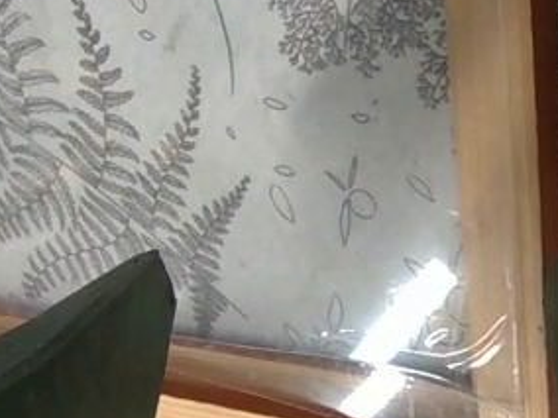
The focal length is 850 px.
From the camera, how far is the spot at x=126, y=120?
215 mm.

Who's farther from the camera here, the spot at x=132, y=32 or the spot at x=134, y=387?
The spot at x=132, y=32.

From the viewpoint of this shot, is the spot at x=14, y=413 under 200 mm away?
Yes.

Say how far the spot at x=393, y=185 is from the spot at x=281, y=179.
28 mm.

What's the range from the camera to the spot at x=281, y=179?
196 mm.

How far does the camera sit from the spot at x=393, y=185?
181 mm.

Find the depth of the spot at x=203, y=144.
205 mm.

How far off is the spot at x=132, y=32 from the spot at x=14, y=413?
134 mm.

